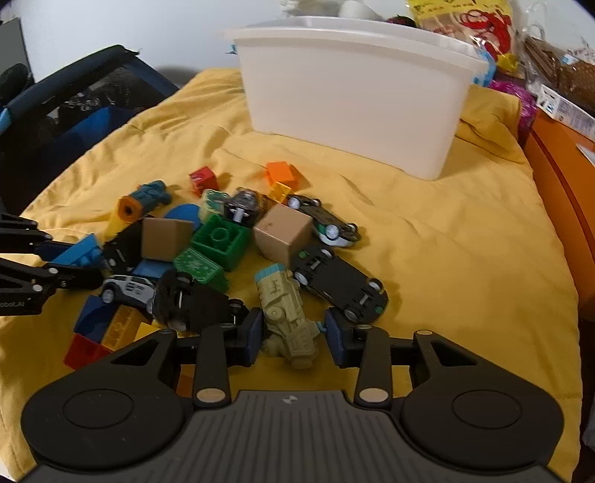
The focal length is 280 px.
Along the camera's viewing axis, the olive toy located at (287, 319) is five inches out.
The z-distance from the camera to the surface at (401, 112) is eight inches.
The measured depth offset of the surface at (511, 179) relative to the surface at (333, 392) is seven inches.
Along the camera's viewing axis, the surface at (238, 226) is seven inches out.
